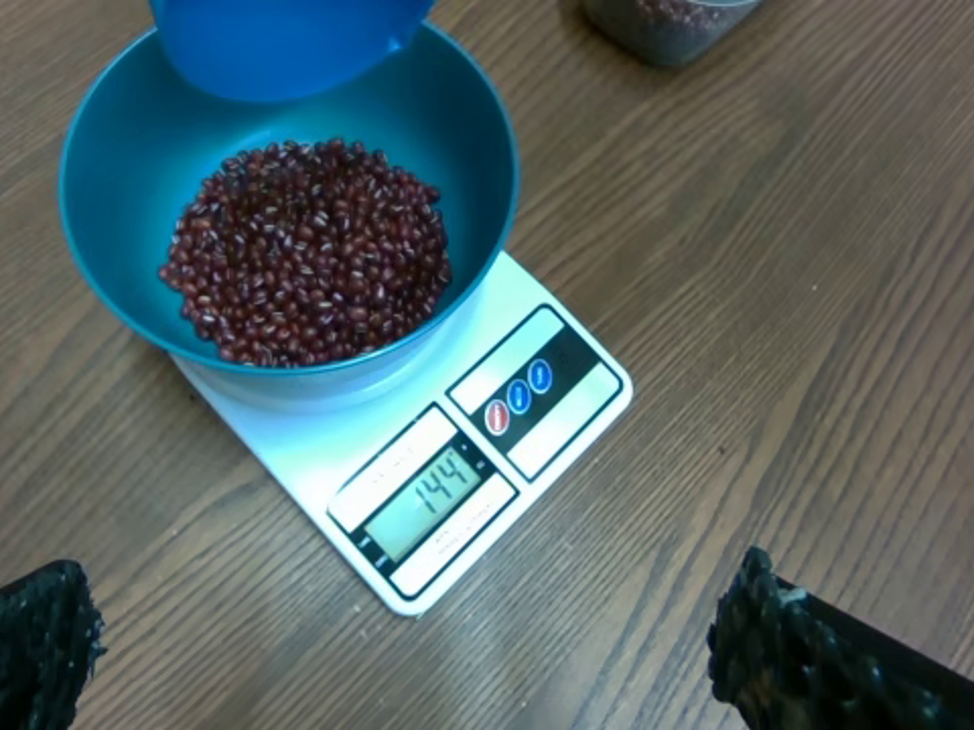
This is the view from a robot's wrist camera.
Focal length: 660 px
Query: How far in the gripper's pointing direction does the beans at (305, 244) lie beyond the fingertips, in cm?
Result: Approximately 20.2 cm
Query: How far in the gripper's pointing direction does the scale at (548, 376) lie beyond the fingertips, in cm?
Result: Approximately 20.4 cm
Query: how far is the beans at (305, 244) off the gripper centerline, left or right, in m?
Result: 0.048 m left
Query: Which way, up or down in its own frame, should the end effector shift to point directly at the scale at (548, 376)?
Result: Down
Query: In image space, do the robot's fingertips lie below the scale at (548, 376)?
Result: Yes
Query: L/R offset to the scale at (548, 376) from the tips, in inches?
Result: 2.4 in right
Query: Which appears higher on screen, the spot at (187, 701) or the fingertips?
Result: The fingertips
